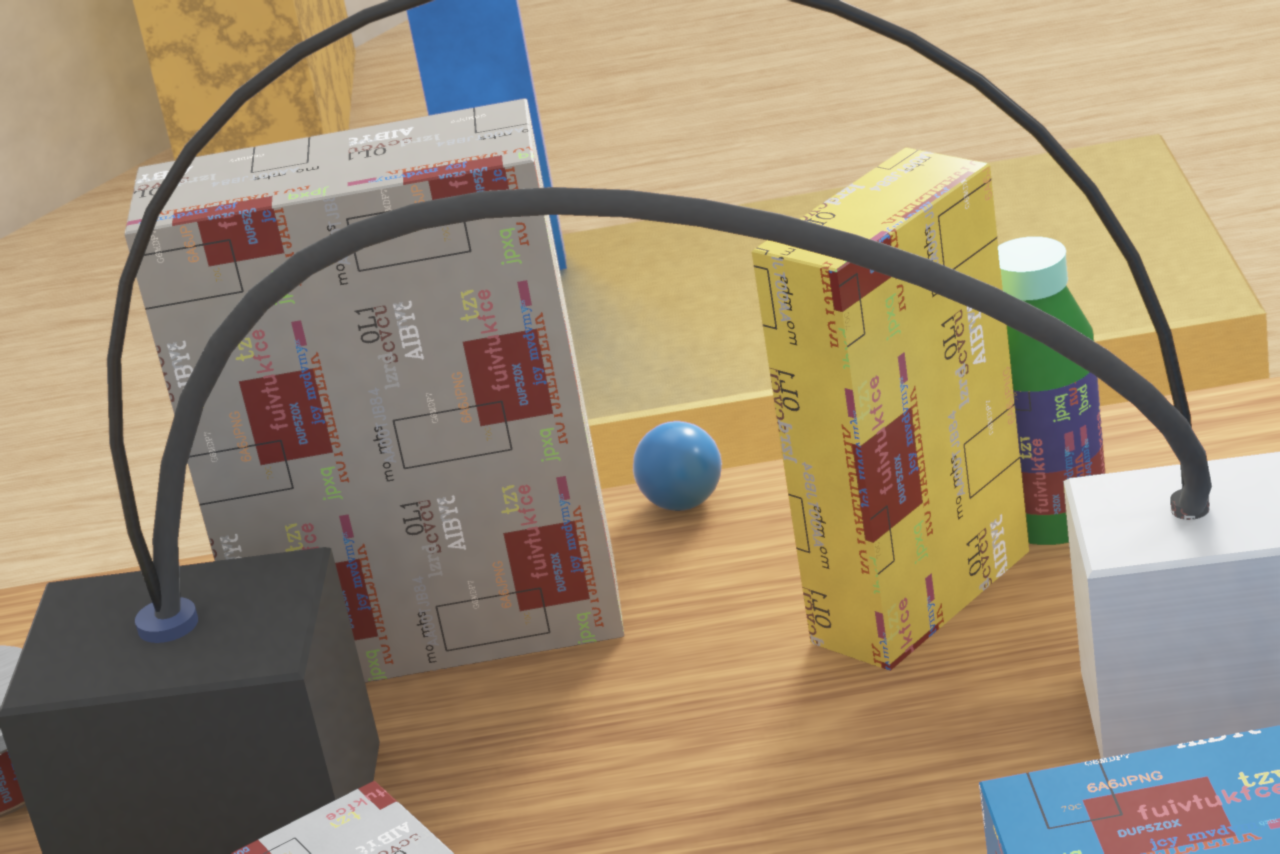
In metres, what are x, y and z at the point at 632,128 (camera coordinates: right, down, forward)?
(-0.010, -0.402, 3.635)

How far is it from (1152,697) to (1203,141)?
96.51 inches

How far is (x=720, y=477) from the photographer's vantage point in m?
1.191

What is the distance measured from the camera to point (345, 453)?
1063 millimetres

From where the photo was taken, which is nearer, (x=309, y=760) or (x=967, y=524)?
(x=309, y=760)

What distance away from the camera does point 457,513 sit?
108.1 centimetres

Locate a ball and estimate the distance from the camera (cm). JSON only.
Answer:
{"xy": [677, 466], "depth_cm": 117.2}

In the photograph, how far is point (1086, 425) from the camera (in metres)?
1.104

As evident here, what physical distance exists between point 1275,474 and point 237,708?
0.382 metres

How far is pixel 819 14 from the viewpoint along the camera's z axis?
153.20 inches

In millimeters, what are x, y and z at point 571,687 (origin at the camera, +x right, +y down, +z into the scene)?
(-28, 105, 1090)

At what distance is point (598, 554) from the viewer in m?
1.095

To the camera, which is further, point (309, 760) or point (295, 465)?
point (295, 465)

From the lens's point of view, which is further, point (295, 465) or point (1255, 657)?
point (295, 465)

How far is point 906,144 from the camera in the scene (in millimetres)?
3451

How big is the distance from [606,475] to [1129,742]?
1425 millimetres

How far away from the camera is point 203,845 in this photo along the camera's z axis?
0.991 m

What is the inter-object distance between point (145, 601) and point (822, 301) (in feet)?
0.908
